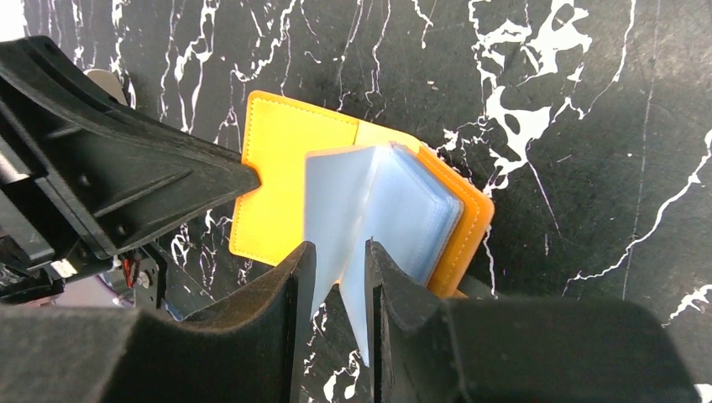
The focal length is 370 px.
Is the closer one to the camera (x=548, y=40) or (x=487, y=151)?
(x=548, y=40)

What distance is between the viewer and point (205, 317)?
70 millimetres

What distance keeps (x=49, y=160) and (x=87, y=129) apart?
0.02 meters

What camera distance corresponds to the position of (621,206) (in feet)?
0.46

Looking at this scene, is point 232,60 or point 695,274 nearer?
point 695,274

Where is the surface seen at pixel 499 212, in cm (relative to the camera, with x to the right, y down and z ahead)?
(6.6, 0.4, 16.8)

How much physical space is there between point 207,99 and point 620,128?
26.0cm

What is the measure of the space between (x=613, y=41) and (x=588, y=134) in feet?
0.11

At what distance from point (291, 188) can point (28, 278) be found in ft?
1.00

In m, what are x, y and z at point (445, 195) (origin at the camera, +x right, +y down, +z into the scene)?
(0.032, -0.004, 0.131)

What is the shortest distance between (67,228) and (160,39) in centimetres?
19.3

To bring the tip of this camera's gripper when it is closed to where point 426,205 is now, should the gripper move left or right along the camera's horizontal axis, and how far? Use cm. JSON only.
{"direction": "right", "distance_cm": 3.4}

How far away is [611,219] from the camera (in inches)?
5.65

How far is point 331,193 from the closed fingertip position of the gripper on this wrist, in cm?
2.7

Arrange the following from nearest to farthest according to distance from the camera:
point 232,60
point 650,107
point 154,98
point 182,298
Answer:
point 650,107 → point 232,60 → point 154,98 → point 182,298

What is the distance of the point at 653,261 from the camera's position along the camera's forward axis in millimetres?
139

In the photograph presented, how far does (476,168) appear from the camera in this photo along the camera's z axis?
0.558ft

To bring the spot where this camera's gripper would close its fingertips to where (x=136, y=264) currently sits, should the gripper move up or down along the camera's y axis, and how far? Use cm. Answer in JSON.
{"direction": "down", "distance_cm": 5.0}

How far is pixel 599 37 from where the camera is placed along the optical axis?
133 millimetres

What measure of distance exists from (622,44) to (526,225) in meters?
0.08

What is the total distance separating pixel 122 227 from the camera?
0.19m

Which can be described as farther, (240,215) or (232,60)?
(232,60)

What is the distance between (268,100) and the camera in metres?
0.18

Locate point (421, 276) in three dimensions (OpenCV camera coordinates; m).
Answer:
(0.025, 0.028, 0.142)

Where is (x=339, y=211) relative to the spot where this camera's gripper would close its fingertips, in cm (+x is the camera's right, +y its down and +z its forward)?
(0.0, -1.5, 1.8)

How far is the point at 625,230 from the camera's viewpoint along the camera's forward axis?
0.464ft

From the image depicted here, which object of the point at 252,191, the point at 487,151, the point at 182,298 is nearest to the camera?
the point at 487,151
